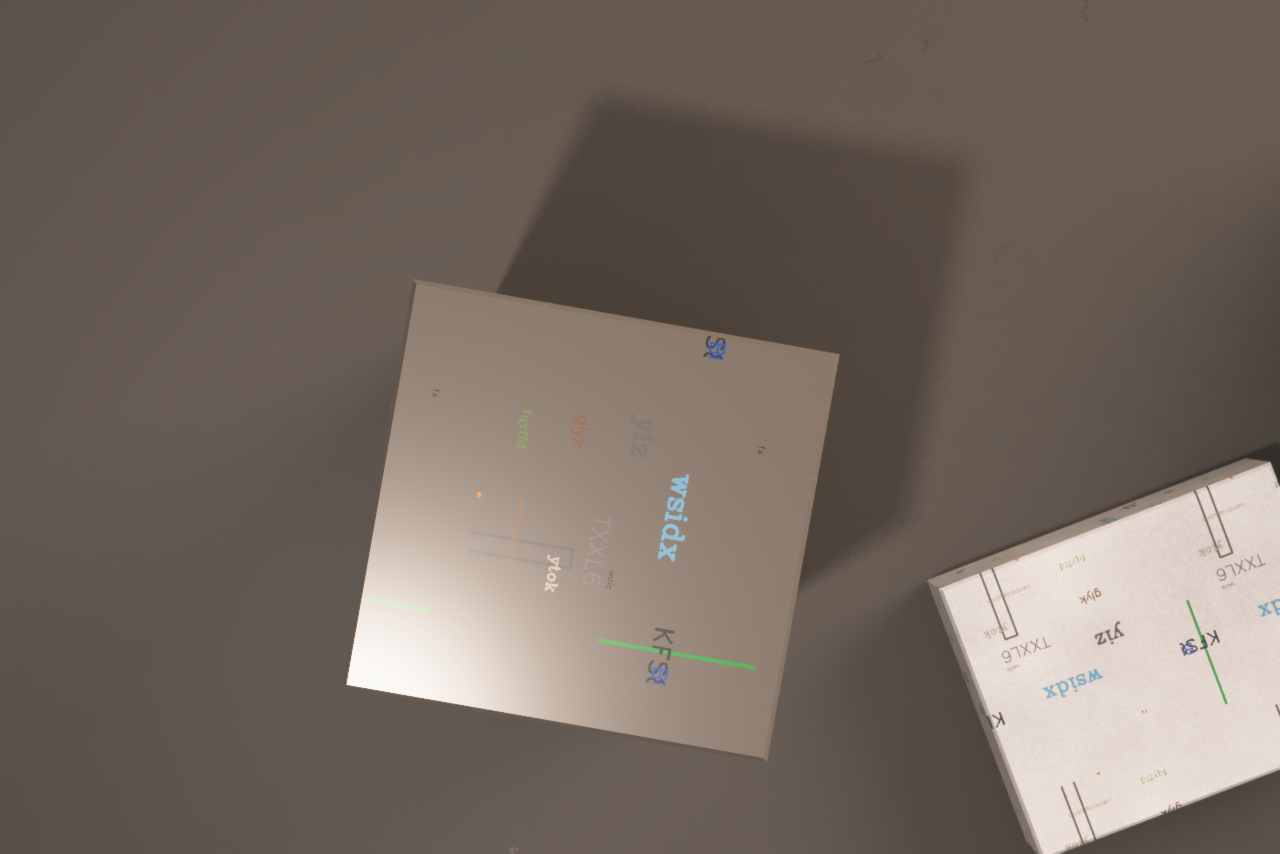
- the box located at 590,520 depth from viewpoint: 0.433 meters
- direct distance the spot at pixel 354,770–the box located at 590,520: 0.232 meters
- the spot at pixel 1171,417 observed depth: 0.644 meters
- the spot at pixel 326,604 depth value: 0.645 meters
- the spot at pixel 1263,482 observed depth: 0.617 meters
